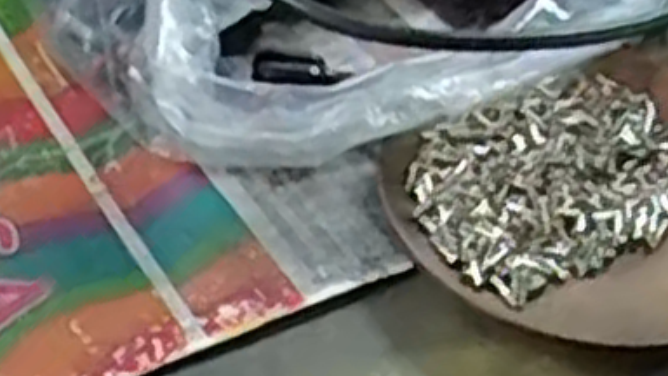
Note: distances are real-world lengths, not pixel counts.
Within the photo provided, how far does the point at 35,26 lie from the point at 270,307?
0.13 m

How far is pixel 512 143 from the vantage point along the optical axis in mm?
347

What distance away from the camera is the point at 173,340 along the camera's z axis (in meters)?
0.31

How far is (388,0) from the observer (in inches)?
16.45

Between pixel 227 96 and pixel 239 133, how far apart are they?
1.0 centimetres

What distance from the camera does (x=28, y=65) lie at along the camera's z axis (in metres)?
0.38

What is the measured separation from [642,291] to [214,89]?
126 mm

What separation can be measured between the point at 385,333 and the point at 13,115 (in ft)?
0.43

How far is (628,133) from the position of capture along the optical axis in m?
0.36

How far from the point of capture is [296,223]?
13.35 inches

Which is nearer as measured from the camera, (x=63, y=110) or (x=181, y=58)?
(x=181, y=58)

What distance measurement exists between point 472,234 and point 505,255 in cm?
1.1

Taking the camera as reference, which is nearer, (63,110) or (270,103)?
(270,103)

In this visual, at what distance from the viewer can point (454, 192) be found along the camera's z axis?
336mm

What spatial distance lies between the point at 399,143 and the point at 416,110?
0.50 inches

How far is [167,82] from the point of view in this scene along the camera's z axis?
32.7 cm

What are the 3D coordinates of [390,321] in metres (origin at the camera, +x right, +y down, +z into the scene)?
(0.015, 0.034, 0.318)

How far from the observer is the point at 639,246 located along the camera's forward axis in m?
0.34

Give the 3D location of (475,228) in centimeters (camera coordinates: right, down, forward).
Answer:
(3.8, 1.1, 32.6)

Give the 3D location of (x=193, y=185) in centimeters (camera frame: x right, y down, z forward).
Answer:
(-4.0, -0.1, 35.1)
